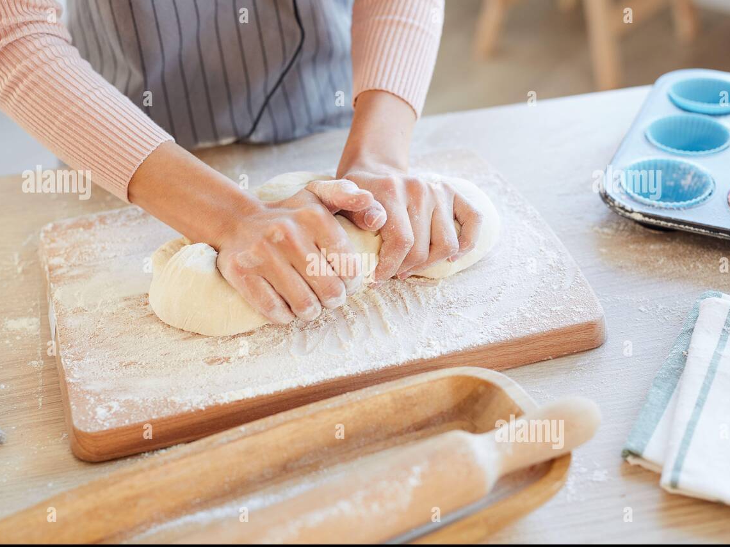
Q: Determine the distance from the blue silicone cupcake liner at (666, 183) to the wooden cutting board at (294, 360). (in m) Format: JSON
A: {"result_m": 0.36}
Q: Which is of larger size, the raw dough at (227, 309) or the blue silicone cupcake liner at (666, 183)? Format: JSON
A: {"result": "raw dough"}
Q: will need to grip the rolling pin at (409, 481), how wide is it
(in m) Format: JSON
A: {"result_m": 0.05}
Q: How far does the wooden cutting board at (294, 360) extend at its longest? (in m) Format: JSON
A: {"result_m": 0.40}
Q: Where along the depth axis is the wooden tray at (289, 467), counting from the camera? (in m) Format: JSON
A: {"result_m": 0.76}
